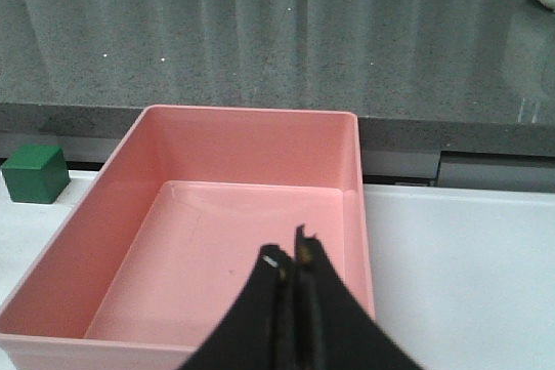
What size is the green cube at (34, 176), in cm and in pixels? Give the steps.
Physical span ~ 6.8 cm
Edge pixels: (34, 145), (34, 202)
Span in pixels = 202 - 145 = 57 px
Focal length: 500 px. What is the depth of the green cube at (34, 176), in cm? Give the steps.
Depth = focal length * physical span / span in pixels = 500 * 6.8 / 57 = 59.6 cm
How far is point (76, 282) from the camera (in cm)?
41.2
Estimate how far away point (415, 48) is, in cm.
77.7
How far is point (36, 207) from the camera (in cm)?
58.4
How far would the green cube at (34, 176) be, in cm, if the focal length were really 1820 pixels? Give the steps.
Depth = focal length * physical span / span in pixels = 1820 * 6.8 / 57 = 217.1 cm
